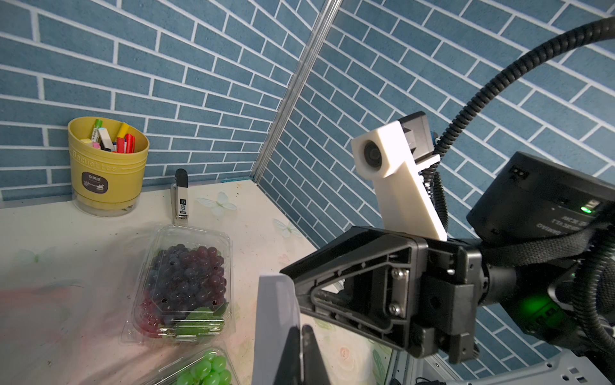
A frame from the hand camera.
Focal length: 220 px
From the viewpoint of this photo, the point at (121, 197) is 44.4 cm away.
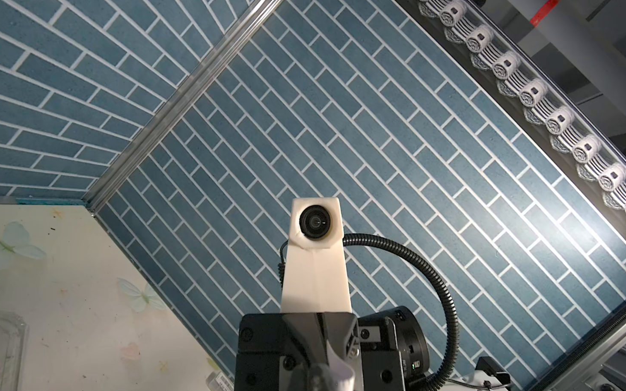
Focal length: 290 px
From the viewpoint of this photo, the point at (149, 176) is 71.5 cm away.
